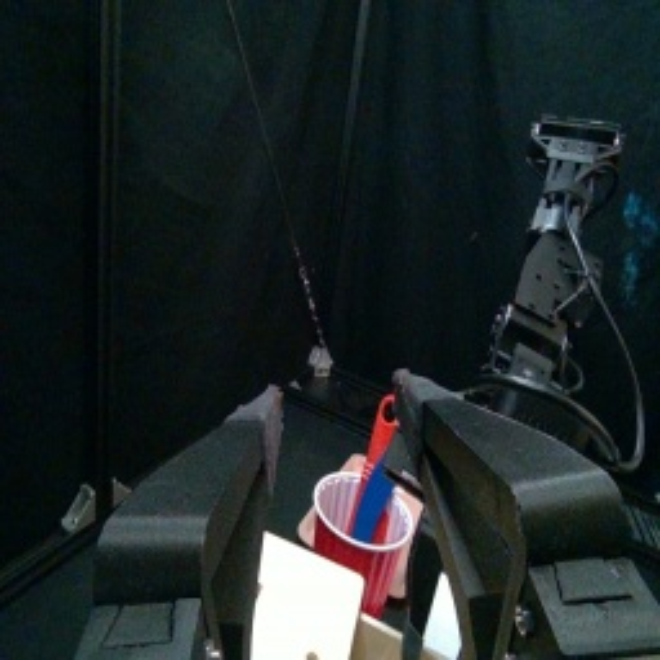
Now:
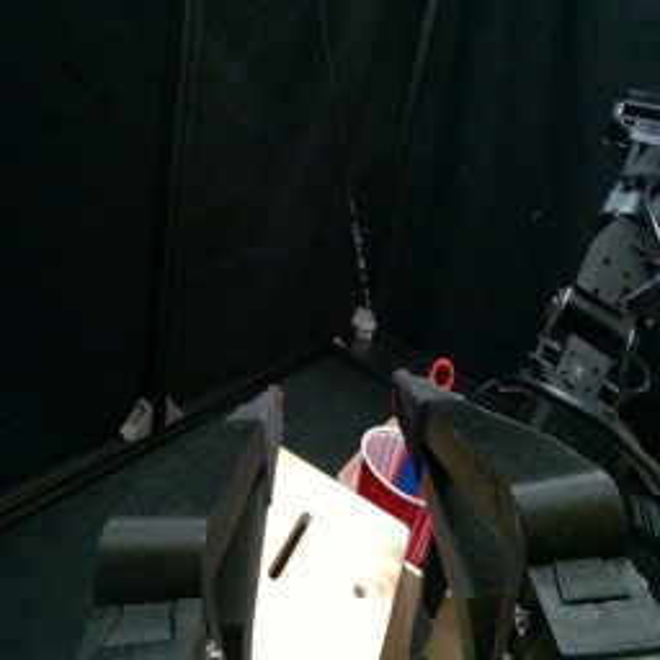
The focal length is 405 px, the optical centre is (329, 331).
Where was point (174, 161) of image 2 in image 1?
[100, 236]
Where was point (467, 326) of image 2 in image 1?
[420, 350]
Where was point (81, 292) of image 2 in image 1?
[4, 386]
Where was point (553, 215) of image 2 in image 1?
[489, 234]
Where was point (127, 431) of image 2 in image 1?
[69, 522]
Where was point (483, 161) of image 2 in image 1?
[420, 191]
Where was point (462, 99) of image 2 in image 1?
[395, 135]
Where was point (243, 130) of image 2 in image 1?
[174, 193]
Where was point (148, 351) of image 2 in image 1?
[87, 433]
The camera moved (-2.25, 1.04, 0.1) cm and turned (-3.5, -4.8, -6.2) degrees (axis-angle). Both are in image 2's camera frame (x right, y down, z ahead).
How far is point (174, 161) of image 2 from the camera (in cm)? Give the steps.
In image 1: (100, 236)
Lens distortion: small, but non-square pixels can throw off triangulation
Depth ≈ 35.9 cm
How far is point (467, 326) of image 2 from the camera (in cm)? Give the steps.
In image 1: (420, 350)
Lens distortion: small
With the camera's turn undone = (420, 350) rotated by (3.5, 4.8, 6.2) degrees = (455, 337)
Parallax in x = 455 - 467 = -12 px
Pixels from centre = 455 - 329 = 126 px
Depth = (focal length × move right - pixels from centre × move ahead) / parallax = (405 × (-2.25) - 126 × 0.1) / (-12) = (-911.25 - 12.6) / (-12) = -923.85 / (-12) = 77.0 cm
